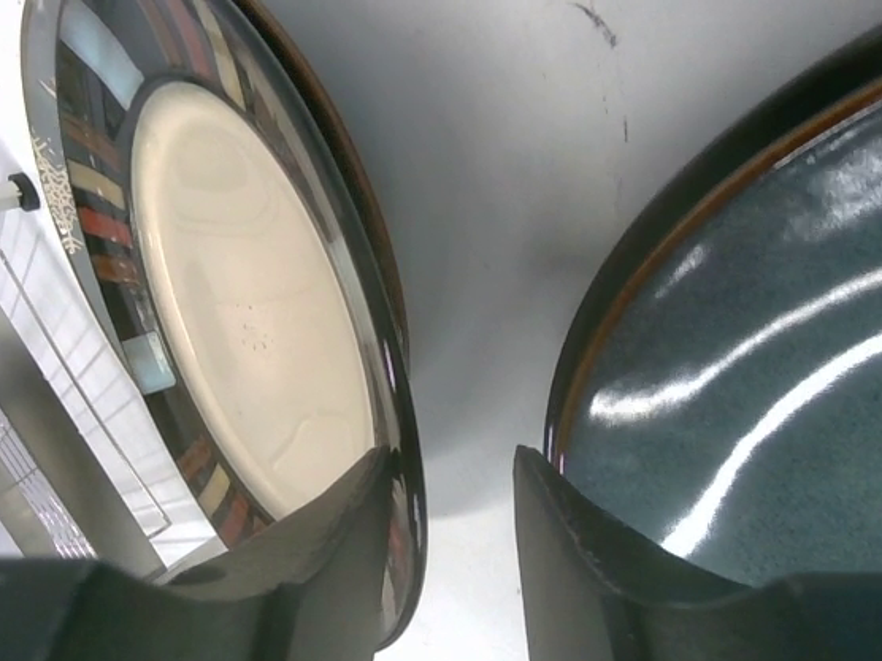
Q: Which would be closer to the fingertips, the teal glazed plate at column 771, row 351 or the glossy round dark-rimmed cream plate at column 249, row 317? Answer in JSON.
A: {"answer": "teal glazed plate"}
